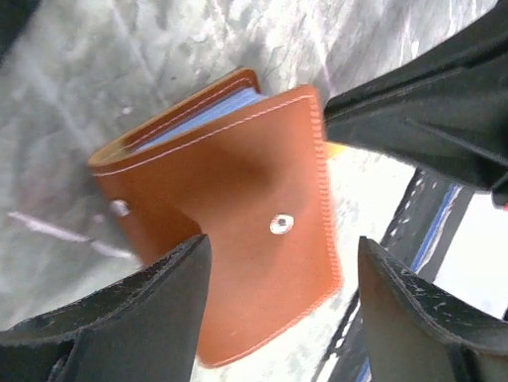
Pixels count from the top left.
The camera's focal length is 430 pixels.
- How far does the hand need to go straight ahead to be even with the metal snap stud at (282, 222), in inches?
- 0.8 in
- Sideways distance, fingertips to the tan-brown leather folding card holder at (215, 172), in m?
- left by 0.023 m
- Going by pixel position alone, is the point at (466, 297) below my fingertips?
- yes
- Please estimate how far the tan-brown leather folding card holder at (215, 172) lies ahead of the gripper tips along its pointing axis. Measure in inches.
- 0.7 in
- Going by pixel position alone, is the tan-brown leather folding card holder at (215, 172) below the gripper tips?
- no
